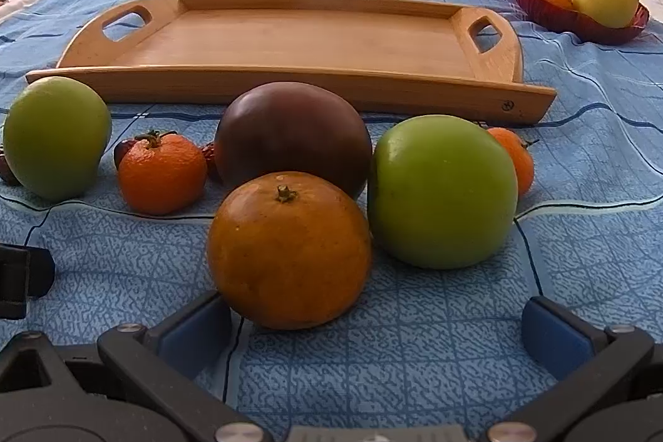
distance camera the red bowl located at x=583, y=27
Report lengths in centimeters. 51.4 cm
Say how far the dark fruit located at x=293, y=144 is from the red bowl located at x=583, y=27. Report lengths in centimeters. 48.3 cm
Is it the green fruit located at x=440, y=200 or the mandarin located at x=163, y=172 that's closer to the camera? the green fruit
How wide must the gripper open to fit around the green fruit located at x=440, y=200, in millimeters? 54 mm
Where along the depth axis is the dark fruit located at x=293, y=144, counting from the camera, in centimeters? 16.8 cm
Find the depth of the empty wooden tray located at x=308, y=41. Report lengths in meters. 0.390 m
